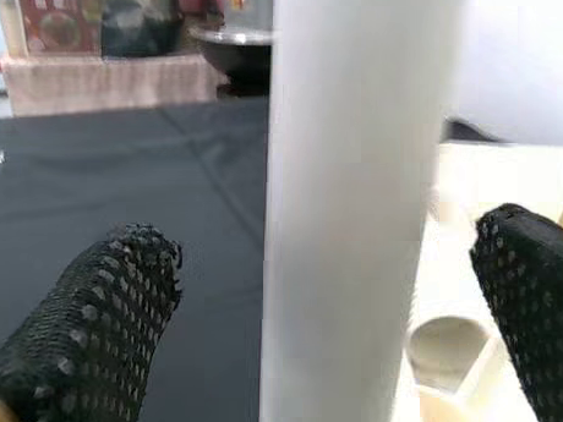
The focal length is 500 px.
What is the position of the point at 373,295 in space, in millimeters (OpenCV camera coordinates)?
(19, 17, 100)

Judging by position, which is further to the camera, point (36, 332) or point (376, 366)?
point (376, 366)

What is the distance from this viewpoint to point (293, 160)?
9.5 cm

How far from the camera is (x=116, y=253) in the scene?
0.081 metres

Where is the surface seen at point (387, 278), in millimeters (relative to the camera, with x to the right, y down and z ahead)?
(21, 13, 99)

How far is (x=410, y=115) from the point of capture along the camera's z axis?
0.287 feet

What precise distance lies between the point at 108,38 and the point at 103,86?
0.345ft

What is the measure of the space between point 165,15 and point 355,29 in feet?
3.899

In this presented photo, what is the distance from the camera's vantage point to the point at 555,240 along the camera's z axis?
0.081 m

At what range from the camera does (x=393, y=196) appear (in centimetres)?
9.2

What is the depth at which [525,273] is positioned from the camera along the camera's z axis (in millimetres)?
80

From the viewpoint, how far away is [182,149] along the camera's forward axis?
600mm

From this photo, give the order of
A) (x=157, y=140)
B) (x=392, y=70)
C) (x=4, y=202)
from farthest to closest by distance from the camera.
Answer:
(x=157, y=140) → (x=4, y=202) → (x=392, y=70)

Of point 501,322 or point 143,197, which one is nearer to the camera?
point 501,322

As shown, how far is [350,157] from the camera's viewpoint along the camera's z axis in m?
0.089

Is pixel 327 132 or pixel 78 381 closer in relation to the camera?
pixel 78 381

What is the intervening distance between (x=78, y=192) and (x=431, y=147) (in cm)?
45.0

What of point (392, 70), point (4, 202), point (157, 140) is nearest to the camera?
point (392, 70)

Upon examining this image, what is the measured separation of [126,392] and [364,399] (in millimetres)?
58

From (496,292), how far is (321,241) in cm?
3.3

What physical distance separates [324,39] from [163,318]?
0.058 meters

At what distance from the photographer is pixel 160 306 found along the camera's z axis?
9.0 cm

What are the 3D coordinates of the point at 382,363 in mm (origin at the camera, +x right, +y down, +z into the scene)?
(22, 34, 108)
